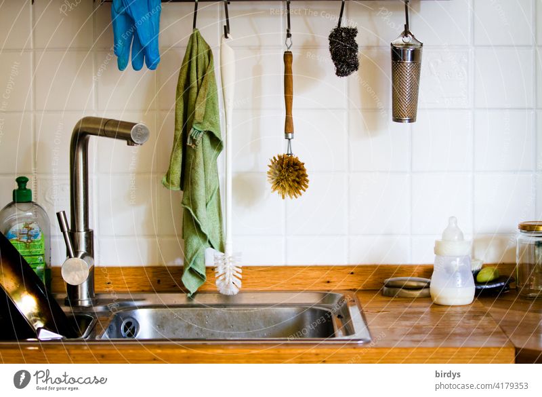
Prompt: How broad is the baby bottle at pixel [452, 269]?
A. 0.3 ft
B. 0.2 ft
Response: B

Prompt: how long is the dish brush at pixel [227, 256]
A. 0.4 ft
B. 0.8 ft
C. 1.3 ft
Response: C

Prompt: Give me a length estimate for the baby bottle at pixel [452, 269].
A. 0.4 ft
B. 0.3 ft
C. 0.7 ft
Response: A

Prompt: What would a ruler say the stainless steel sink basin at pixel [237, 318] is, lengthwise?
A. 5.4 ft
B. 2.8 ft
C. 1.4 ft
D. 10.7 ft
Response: C

